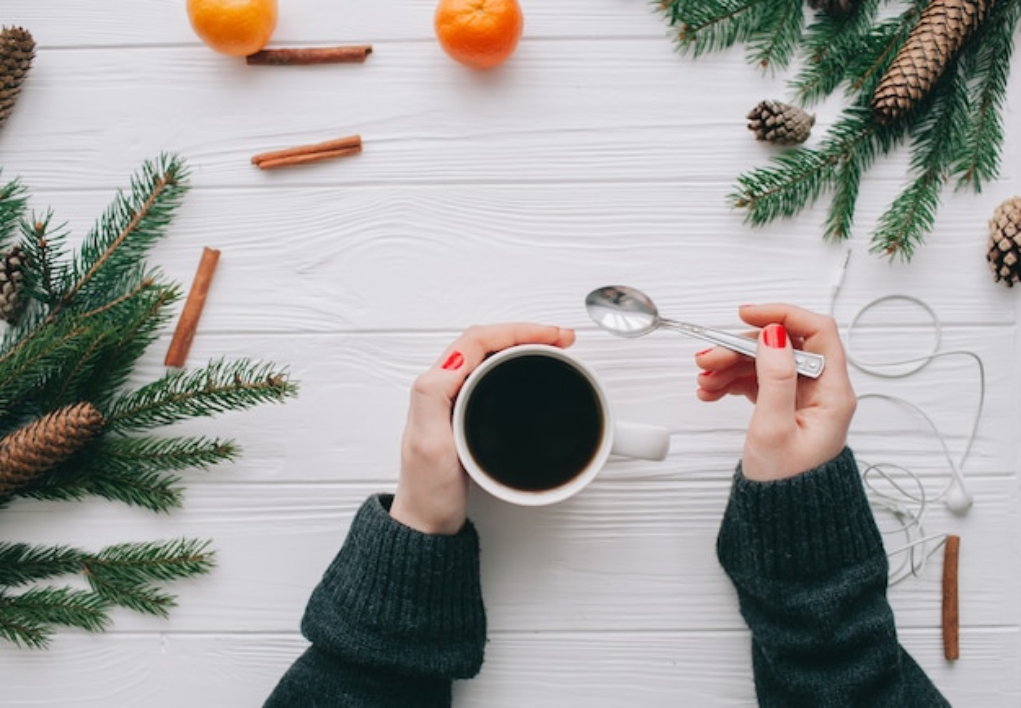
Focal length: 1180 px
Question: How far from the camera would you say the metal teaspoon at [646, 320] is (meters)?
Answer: approx. 0.683 m

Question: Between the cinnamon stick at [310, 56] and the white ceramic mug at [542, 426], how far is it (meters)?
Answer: approx. 0.262 m

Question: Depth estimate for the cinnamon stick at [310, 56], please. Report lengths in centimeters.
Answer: approx. 70.3 cm

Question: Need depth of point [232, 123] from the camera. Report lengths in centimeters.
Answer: approx. 71.1 cm

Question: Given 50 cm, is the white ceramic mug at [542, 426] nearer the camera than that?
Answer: no

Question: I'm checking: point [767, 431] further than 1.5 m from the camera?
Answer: no

